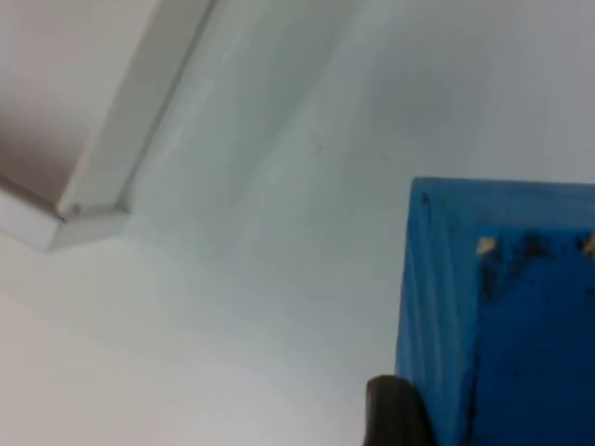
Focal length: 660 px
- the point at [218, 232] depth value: 28.5 centimeters
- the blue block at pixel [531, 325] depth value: 8.1 centimeters
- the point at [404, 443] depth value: 9.2 centimeters
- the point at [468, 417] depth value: 8.4 centimeters
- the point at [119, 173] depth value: 26.3 centimeters
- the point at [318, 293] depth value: 28.4 centimeters
